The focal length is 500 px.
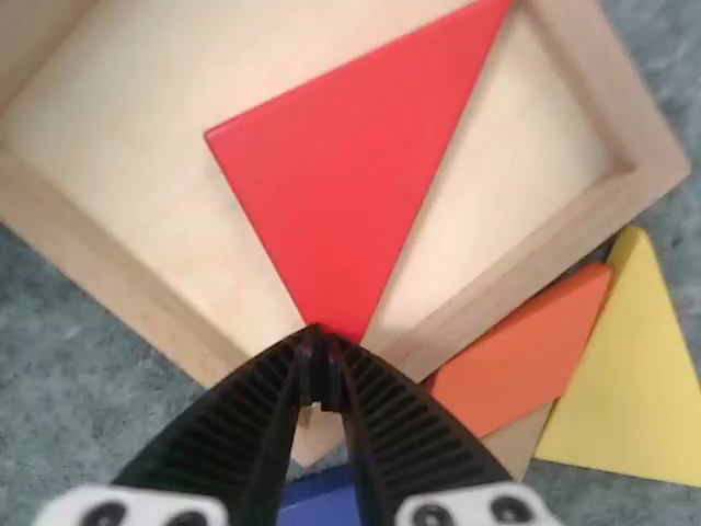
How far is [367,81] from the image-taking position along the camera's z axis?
0.105 meters

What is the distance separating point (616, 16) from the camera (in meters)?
0.110

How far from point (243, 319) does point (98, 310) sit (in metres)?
0.036

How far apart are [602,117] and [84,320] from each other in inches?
5.23

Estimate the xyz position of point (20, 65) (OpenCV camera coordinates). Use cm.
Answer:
(-6.7, -3.9, 10.2)

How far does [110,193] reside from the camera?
0.380 ft

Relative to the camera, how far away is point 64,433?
0.449 feet

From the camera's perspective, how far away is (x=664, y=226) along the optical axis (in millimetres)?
128

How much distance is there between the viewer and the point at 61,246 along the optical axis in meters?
0.112

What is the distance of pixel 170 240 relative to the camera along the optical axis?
0.120 meters

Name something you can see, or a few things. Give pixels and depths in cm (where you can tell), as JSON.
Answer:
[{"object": "square wooden tray", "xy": [99, 262], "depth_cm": 11.5}, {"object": "large red wooden triangle", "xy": [351, 174]}]

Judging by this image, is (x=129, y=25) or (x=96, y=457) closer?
(x=129, y=25)

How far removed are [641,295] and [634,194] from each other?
0.027m

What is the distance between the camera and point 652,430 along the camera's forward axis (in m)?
0.142

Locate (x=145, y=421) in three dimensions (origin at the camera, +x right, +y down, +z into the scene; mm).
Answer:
(-55, 45, 137)

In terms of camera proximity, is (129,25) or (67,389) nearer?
(129,25)

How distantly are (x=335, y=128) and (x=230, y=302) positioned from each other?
0.051 m
